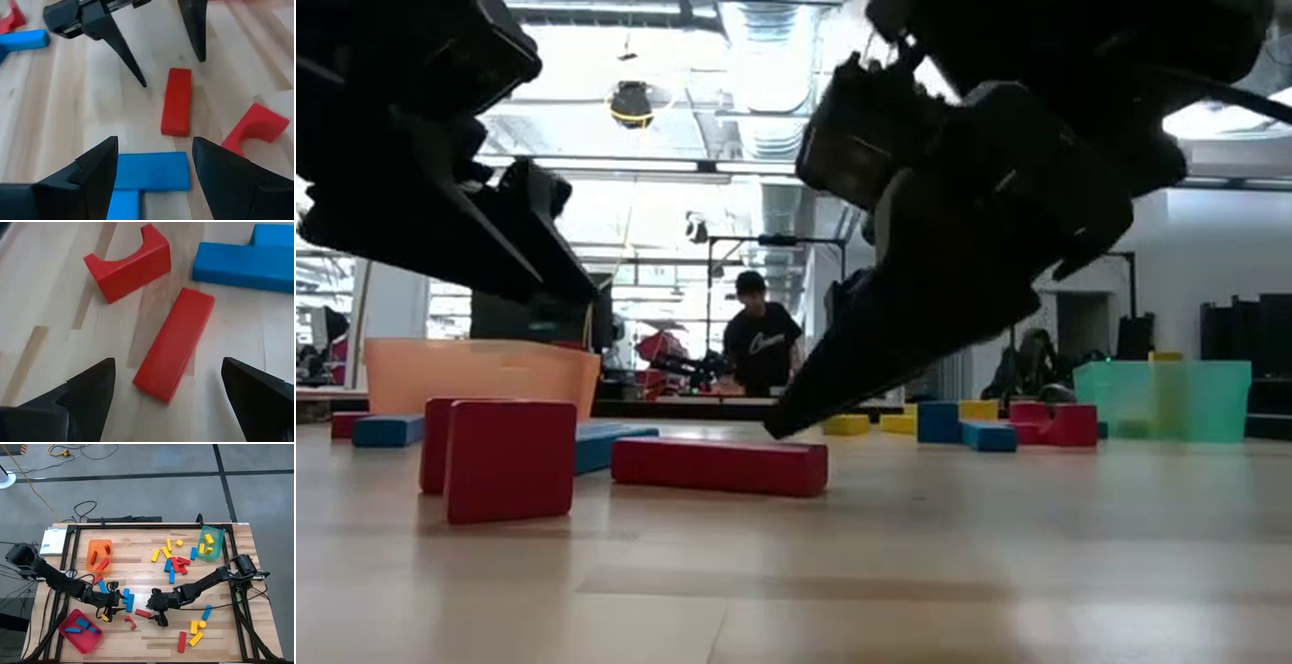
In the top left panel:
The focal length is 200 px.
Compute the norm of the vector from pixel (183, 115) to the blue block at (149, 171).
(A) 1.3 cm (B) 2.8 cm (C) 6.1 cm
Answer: (C) 6.1 cm
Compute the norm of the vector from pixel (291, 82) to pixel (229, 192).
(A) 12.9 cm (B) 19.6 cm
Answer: (B) 19.6 cm
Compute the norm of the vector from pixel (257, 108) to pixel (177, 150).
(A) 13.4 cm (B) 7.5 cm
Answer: (B) 7.5 cm
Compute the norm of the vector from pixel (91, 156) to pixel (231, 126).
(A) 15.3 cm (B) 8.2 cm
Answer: (A) 15.3 cm
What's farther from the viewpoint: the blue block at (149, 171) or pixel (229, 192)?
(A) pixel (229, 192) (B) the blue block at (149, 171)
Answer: (B) the blue block at (149, 171)
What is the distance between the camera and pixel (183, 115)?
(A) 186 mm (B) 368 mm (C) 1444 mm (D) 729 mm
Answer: (A) 186 mm
